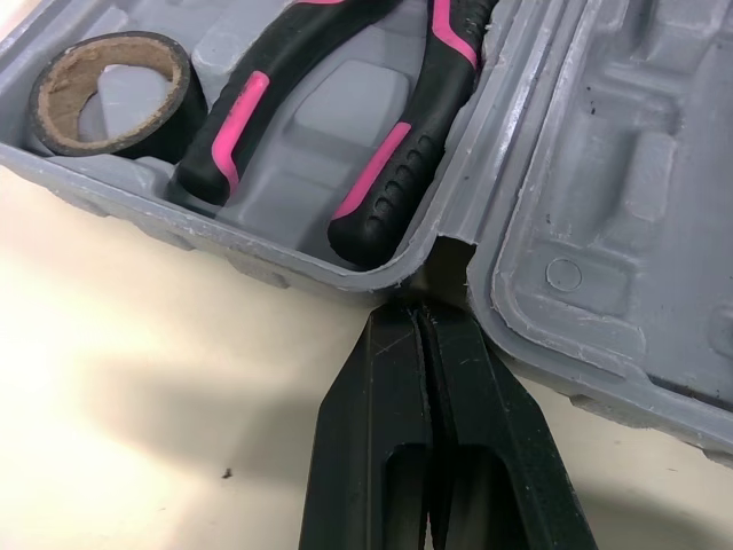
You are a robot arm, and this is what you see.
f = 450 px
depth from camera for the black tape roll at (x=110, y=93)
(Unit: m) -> 0.112 m or so.
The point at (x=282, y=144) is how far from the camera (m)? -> 0.109 m.
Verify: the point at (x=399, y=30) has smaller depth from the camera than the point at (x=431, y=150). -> Nope.
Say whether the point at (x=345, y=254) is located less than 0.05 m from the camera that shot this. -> Nope.
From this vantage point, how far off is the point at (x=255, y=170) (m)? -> Estimated at 0.106 m.
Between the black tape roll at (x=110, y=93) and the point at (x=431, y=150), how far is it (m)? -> Looks like 0.082 m.
